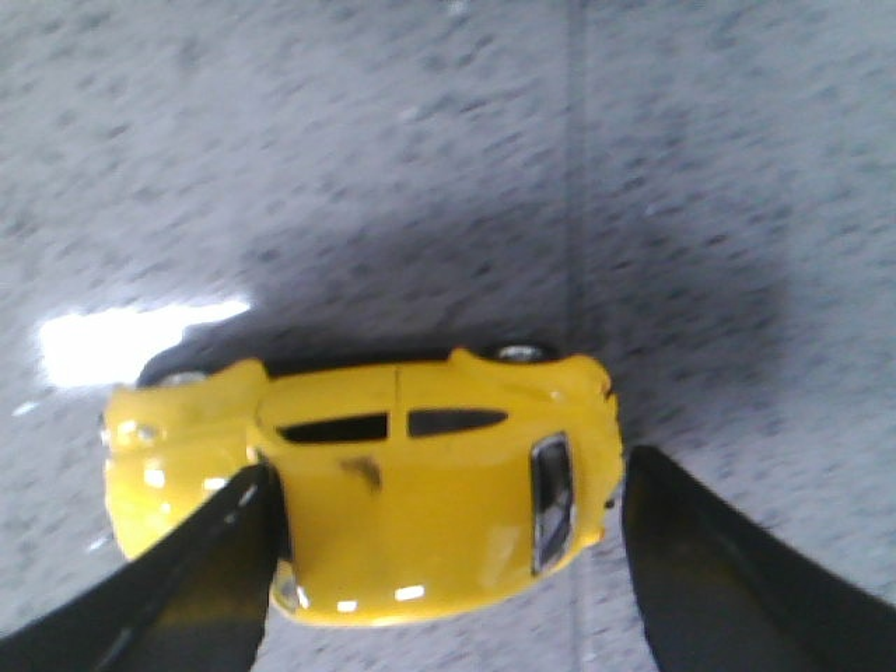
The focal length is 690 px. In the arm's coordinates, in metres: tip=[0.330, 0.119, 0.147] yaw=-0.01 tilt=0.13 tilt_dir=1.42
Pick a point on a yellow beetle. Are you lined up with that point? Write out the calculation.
Yellow beetle: pixel (450, 482)
Where the gripper would land: (461, 509)
Gap right in the image ≈ -0.001 m
Gap up in the image ≈ 0.007 m
Image right, in the arm's axes = (cos(yaw), sin(yaw)) = (cos(-0.01), sin(-0.01)) = (1.000, -0.010)
Image up, in the arm's axes = (-sin(yaw), cos(yaw)) = (0.010, 1.000)
Move = gap right × image right + gap up × image up = -0.001 × (1.000, -0.010) + 0.007 × (0.010, 1.000) = (-0.001, 0.007) m
Target = tip + move = (0.330, 0.119) + (-0.001, 0.007) = (0.329, 0.126) m
Distance to move = √((-0.001)² + 0.007²) = 0.007 m
Lined up (within 0.02 m)? 0.007 < 0.02, so yes
